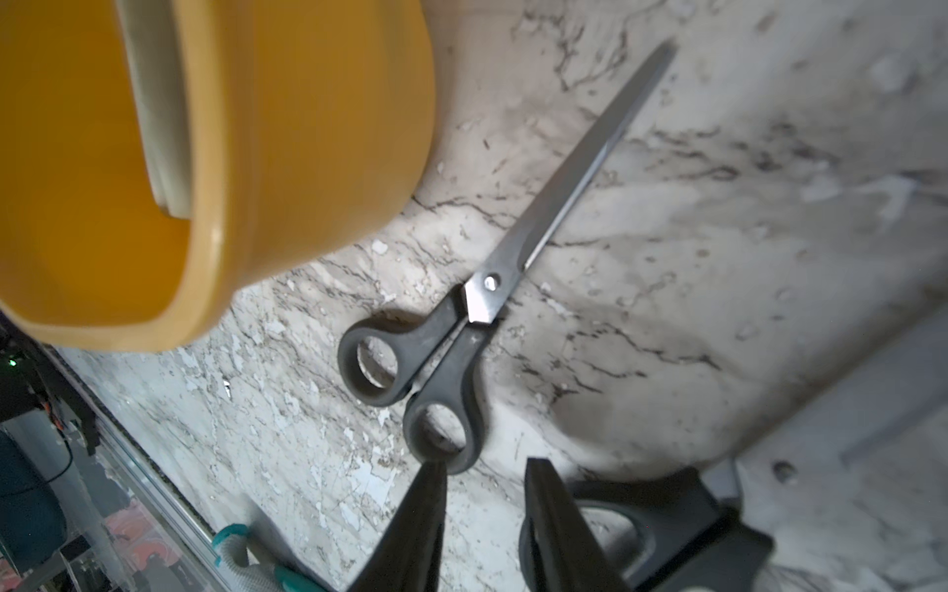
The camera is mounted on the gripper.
Rotate the picture 90 degrees clockwise. Does the yellow canister at (84, 212) end up above or below the scissors at (472, 305)?

above

Tap the scissors at (472, 305) on its side nearest the yellow canister at (84, 212). Does it scoot right or left as the camera sees it?

right

